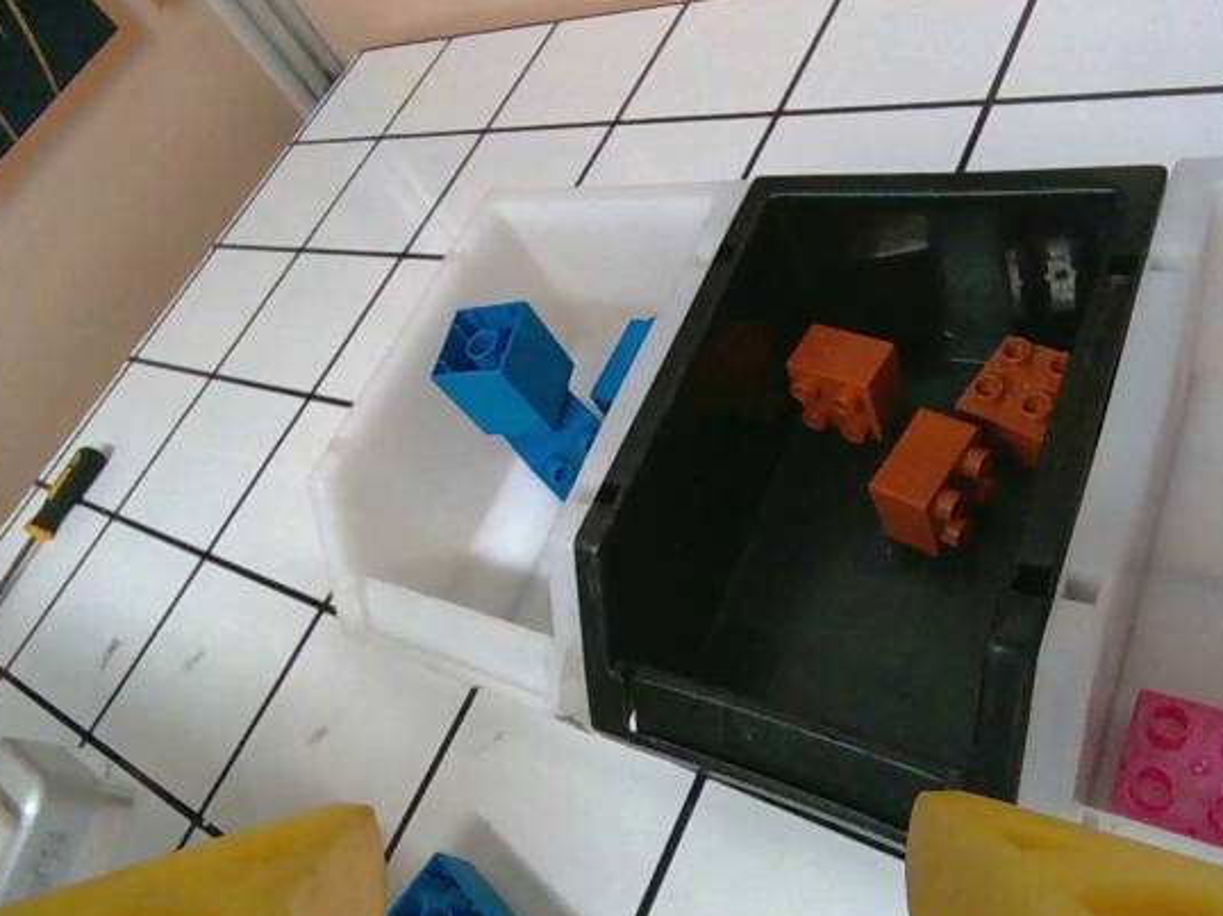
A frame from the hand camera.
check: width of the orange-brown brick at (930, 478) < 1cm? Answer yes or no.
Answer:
no
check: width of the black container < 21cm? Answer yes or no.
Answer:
yes
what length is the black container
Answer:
It's about 18.2cm long.
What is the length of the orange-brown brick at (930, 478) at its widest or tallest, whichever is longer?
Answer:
Roughly 4.1cm at its longest.
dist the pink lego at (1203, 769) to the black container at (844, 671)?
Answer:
~9.8cm
